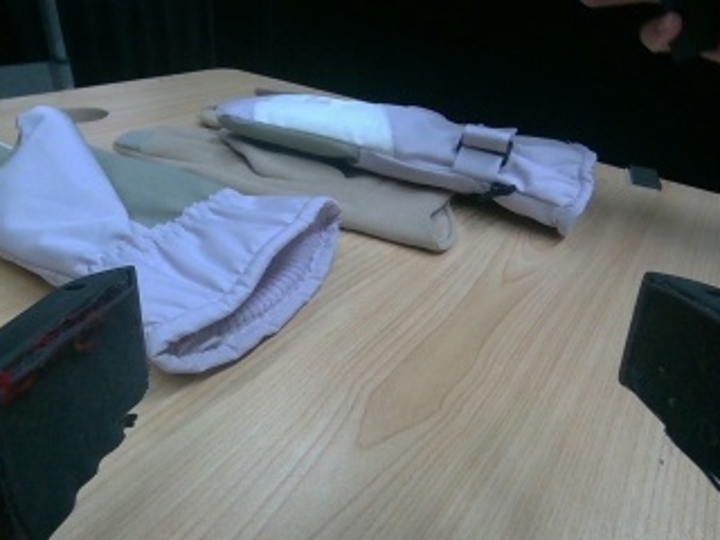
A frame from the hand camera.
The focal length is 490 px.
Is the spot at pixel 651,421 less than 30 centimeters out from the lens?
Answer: Yes
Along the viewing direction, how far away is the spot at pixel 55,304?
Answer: About 7.0 centimeters
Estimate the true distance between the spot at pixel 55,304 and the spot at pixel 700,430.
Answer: About 9.8 centimeters
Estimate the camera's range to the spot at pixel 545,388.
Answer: About 19.1 centimeters
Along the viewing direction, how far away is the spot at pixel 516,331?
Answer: About 21.8 centimeters
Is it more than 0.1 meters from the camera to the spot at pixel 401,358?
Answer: Yes
